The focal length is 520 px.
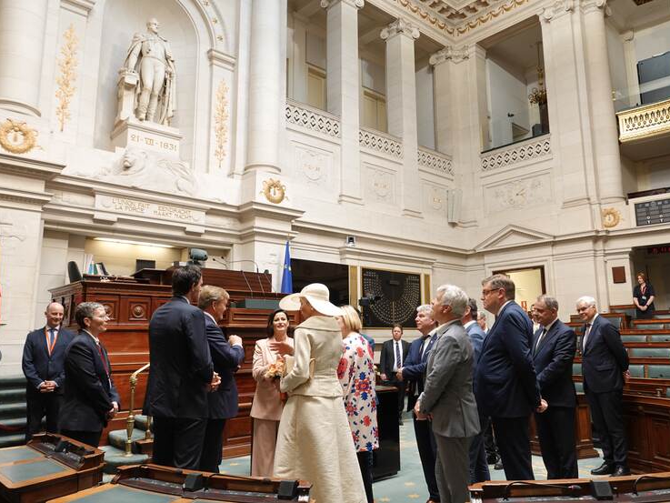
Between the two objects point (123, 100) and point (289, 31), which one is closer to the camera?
point (123, 100)

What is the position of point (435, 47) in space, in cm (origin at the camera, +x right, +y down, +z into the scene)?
(257, -517, 1309)

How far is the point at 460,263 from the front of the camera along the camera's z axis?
1212 centimetres

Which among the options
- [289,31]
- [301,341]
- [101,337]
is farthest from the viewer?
[289,31]

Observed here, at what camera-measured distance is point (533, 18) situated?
11.9 m

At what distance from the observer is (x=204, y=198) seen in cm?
797

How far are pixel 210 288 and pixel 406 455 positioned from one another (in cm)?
293

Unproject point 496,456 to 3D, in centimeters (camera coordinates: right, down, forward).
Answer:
(147, 185, 465)

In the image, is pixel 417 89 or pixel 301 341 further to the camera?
pixel 417 89

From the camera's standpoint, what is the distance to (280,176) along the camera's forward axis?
8661mm

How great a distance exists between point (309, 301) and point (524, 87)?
14.1m

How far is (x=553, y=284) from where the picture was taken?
10.8m

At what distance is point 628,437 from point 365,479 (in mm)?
2591

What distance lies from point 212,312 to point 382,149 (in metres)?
8.73

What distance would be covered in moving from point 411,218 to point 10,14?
7719 mm

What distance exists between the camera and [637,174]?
12.5 m

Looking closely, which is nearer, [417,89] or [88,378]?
[88,378]

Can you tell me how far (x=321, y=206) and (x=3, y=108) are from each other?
515 centimetres

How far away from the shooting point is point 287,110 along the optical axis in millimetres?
9739

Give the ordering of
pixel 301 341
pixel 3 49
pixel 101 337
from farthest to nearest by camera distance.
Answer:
pixel 3 49
pixel 101 337
pixel 301 341

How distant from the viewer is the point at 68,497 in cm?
152

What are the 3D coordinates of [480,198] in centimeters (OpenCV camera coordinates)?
(347, -126, 1226)

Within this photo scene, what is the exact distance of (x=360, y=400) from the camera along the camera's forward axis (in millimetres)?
3099
